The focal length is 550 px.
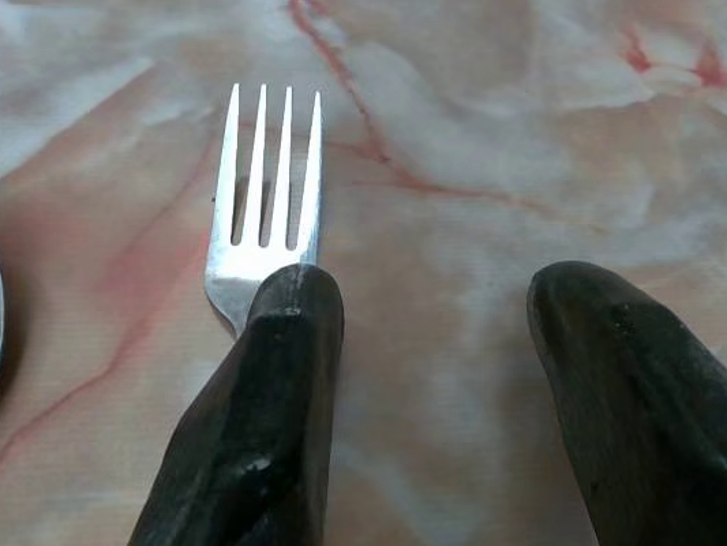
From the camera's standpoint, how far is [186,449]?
62 millimetres

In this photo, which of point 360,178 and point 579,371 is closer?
point 579,371

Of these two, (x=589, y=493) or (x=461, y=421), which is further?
(x=461, y=421)

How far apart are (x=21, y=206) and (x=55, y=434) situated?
5.2 centimetres

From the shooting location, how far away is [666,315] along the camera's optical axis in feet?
0.245

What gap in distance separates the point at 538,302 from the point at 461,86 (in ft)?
0.254

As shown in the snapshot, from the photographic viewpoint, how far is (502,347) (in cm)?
11.5

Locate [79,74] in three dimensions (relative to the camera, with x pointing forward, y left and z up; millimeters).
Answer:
(135, 72, 50)

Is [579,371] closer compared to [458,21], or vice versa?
[579,371]

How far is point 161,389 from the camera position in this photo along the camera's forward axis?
101 millimetres

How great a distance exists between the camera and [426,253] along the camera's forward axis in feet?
0.407

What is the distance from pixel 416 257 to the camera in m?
0.123

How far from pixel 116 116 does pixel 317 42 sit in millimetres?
58

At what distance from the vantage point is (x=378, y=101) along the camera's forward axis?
0.145m

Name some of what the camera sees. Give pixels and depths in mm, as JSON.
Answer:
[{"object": "fork", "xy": [261, 261], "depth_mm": 115}]

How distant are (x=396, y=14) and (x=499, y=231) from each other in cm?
7.8

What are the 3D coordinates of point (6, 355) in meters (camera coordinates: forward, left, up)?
(0.099, 0.067, -0.015)

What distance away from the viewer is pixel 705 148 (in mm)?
154
